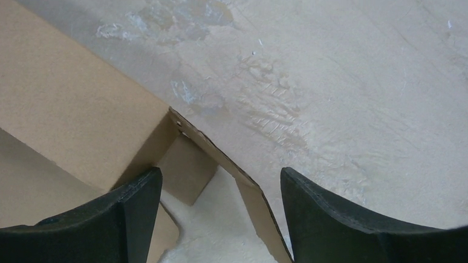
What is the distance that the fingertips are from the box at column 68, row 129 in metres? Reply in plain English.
Straight-line range from the fingertips to the box at column 68, row 129: 0.078 m.
